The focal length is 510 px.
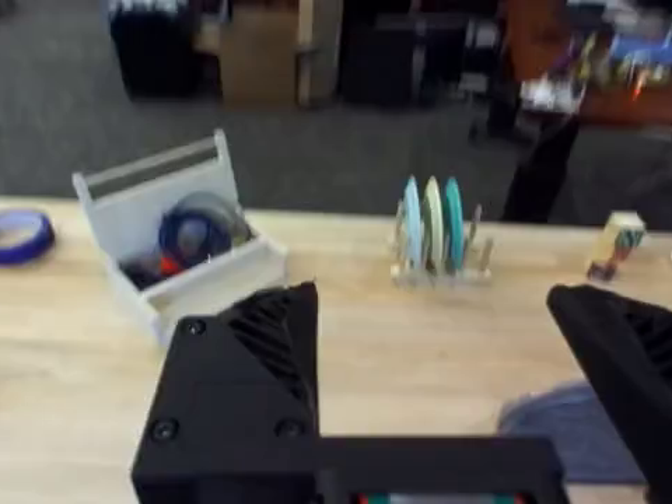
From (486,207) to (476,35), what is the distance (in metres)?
1.250

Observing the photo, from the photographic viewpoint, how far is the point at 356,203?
2384 millimetres

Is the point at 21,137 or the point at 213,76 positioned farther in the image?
the point at 213,76

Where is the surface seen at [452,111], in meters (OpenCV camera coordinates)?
(0.739, -0.890, 3.266)

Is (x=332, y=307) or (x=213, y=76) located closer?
(x=332, y=307)

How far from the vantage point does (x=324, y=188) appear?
2470 millimetres

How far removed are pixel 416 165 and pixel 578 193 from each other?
789 millimetres

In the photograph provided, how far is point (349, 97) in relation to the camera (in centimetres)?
323.5

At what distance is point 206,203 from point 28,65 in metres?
3.735

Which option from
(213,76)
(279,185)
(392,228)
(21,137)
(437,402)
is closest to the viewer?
(437,402)

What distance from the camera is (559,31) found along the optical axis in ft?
6.324

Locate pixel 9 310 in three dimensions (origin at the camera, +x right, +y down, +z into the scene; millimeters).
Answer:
(-377, 67, 575)

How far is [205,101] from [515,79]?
215.5 cm

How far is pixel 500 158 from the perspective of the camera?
9.136ft

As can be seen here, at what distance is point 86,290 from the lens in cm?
60.7

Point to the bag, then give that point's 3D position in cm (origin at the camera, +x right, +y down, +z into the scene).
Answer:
[562, 427], at (18.8, 14.6, 42.9)

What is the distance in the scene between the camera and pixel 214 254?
0.633 m

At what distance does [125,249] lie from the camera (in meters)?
0.583
